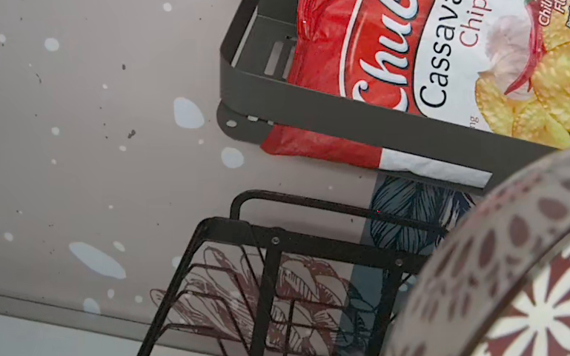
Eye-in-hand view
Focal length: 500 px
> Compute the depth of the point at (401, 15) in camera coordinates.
around 33 centimeters
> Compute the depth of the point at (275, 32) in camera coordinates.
around 41 centimeters
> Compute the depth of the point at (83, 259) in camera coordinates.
around 63 centimeters
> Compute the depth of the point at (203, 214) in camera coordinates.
around 58 centimeters
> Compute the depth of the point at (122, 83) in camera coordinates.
around 52 centimeters
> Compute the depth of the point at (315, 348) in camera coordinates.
around 65 centimeters
